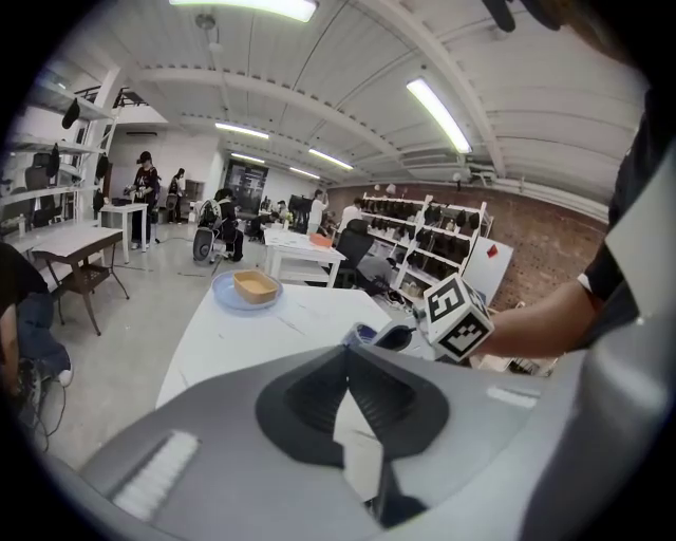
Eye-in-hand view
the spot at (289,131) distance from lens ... 305 centimeters
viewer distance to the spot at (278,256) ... 111 centimeters
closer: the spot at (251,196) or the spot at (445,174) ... the spot at (445,174)
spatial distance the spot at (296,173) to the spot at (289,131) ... 192 centimeters
